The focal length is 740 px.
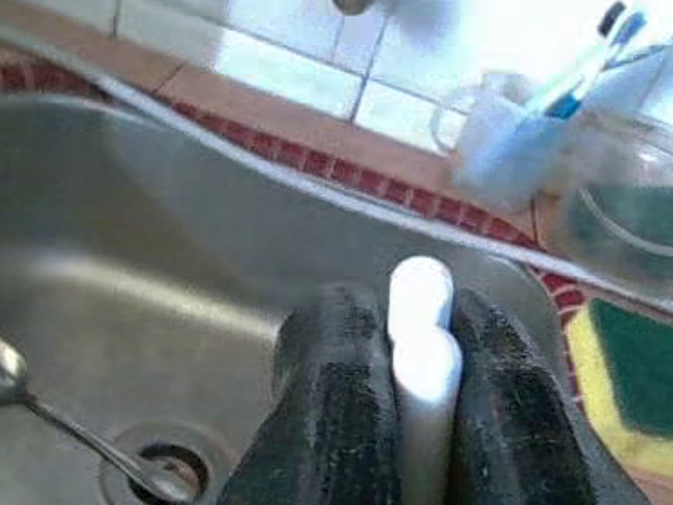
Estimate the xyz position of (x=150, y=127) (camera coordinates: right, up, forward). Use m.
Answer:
(-0.120, 0.081, 0.472)

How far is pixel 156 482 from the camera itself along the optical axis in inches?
17.19

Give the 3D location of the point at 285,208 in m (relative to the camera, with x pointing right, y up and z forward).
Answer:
(-0.034, 0.029, 0.486)

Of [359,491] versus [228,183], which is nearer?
[359,491]

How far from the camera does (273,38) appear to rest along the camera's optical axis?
1.709ft

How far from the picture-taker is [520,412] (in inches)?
2.65

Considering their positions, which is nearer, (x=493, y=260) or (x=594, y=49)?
(x=594, y=49)

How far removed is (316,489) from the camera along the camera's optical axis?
0.196ft

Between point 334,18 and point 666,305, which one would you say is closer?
point 666,305

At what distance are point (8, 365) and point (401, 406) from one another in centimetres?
42.3

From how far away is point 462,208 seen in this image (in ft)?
1.615

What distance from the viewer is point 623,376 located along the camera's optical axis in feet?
1.177

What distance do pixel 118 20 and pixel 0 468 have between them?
12.35 inches

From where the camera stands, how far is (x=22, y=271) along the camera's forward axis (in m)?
0.499

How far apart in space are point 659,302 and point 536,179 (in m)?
0.111

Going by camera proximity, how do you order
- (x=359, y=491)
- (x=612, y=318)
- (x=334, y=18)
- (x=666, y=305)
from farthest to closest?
(x=334, y=18), (x=666, y=305), (x=612, y=318), (x=359, y=491)

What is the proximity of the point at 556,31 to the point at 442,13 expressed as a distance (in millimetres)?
78

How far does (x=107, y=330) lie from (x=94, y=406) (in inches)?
2.54

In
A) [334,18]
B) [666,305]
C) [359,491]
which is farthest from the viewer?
[334,18]

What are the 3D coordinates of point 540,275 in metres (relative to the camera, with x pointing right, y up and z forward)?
(0.131, -0.015, 0.466)

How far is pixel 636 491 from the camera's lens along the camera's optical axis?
0.065m

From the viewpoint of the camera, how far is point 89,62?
0.491 meters

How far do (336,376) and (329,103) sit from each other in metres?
0.482
